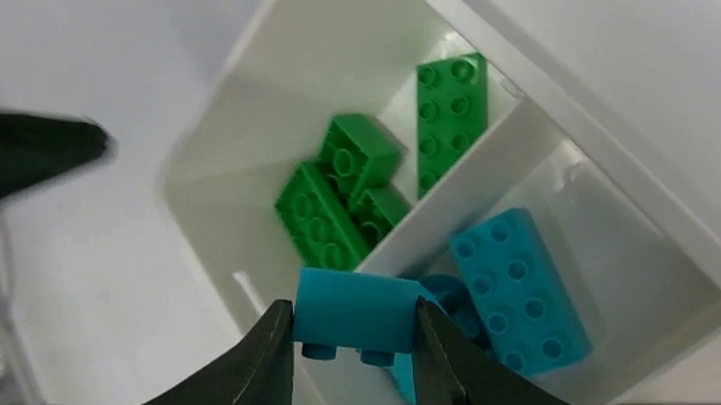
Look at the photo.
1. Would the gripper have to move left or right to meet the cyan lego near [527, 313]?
right
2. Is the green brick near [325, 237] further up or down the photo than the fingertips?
Up.
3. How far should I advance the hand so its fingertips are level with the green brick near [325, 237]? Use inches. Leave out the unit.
3.4
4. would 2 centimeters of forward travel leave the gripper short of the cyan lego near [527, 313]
Yep.
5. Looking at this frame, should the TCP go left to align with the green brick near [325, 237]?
Yep.
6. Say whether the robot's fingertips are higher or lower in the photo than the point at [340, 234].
Lower.
